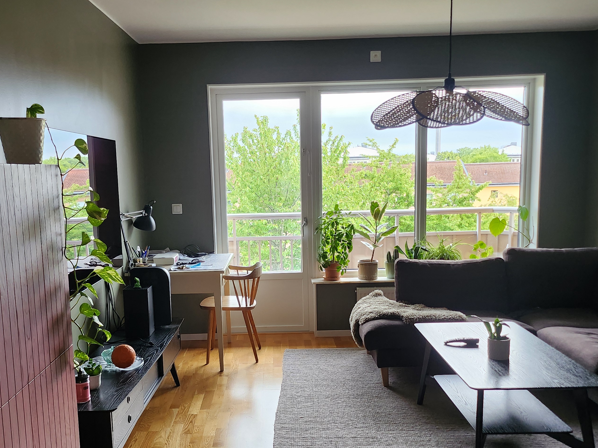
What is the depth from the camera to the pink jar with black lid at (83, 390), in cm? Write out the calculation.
Edge pixels: (82, 372), (84, 402)
Physical span across the line of sight ≈ 13.5 cm
Span in pixels = √((84 − 82)² + (402 − 372)²) = 30 px
Focal length ≈ 650 px
Distance = focal length × physical span / span in pixels = 650 × 13.5 / 30 = 292.5 cm
